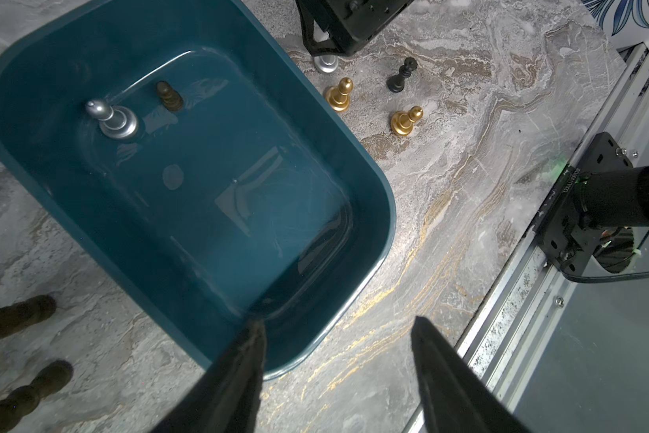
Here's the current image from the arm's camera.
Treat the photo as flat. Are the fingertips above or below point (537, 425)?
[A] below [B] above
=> B
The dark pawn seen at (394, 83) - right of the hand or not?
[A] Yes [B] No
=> A
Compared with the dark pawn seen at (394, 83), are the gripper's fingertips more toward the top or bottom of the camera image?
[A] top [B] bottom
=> B
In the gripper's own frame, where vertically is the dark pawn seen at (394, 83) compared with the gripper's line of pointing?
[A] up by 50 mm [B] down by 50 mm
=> A
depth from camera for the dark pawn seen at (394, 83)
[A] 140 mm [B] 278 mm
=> B
